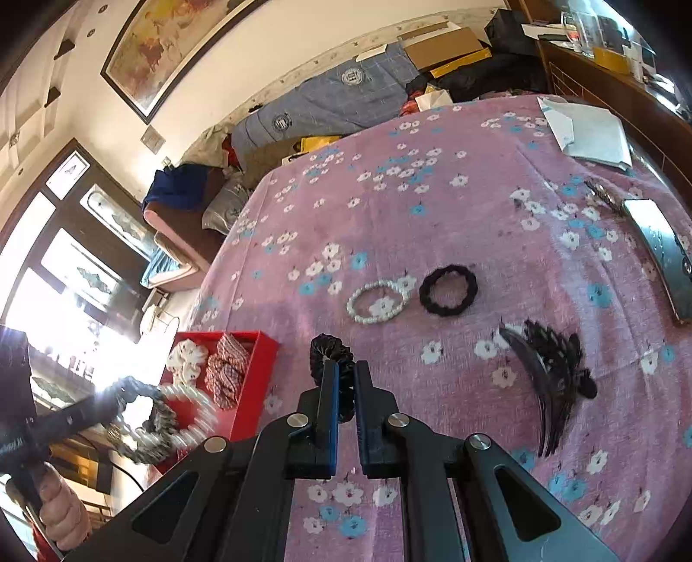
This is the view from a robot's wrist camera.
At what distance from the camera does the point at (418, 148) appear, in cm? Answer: 40.2 cm, roughly.
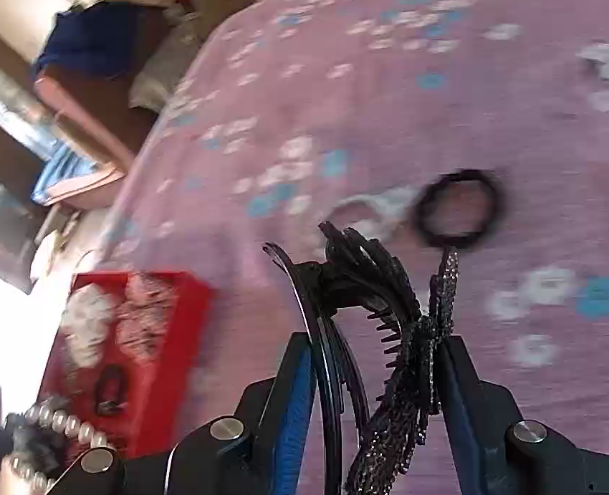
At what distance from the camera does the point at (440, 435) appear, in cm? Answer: 20.2 cm, roughly.
